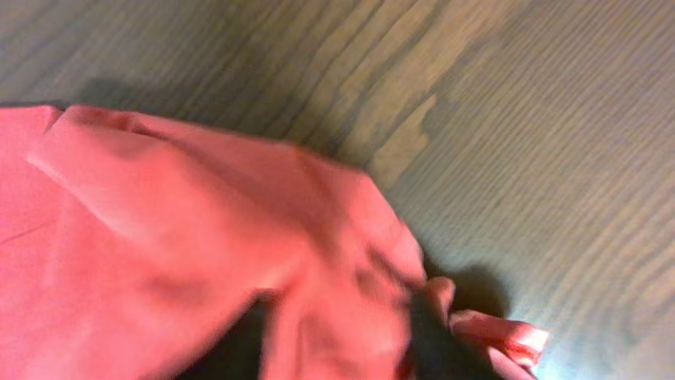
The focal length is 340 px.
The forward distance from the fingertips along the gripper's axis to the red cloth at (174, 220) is 8.9cm.
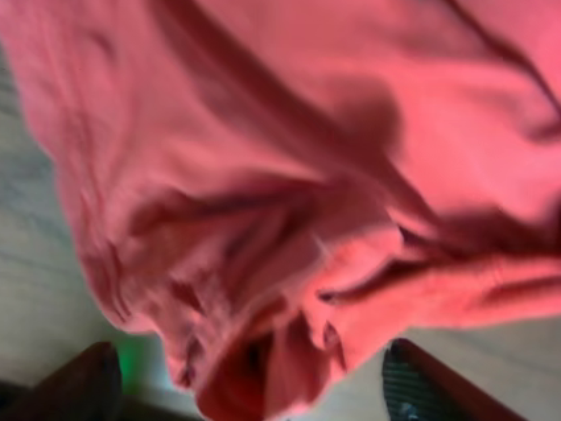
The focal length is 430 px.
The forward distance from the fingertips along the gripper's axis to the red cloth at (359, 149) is 9.0cm.
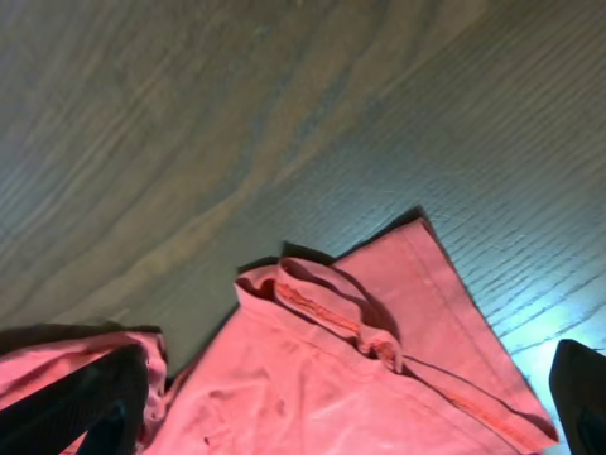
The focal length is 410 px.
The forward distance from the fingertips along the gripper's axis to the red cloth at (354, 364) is 12.1cm.
